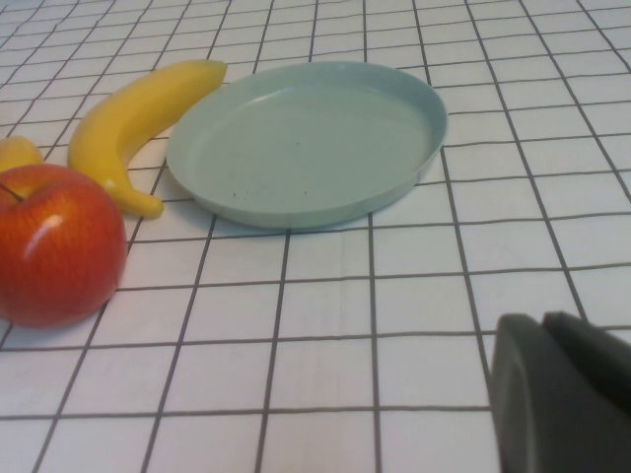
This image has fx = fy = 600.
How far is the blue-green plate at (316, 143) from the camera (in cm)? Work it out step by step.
Actual size: about 18.1 cm
Edges: (168, 163), (446, 128)
Size in pixels = sqrt((446 - 168)^2 + (163 - 128)^2) = 280 px
Depth = focal length * actual size / size in pixels = 600 * 18.1 / 280 = 38.8 cm
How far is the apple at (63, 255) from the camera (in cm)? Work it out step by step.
Actual size: about 8.1 cm
Edges: (63, 167), (63, 324)
Size in pixels = 324 - 167 = 157 px
Depth = focal length * actual size / size in pixels = 600 * 8.1 / 157 = 31.0 cm
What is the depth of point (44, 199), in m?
0.286
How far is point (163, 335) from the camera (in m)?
0.302
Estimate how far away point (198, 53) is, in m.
0.551
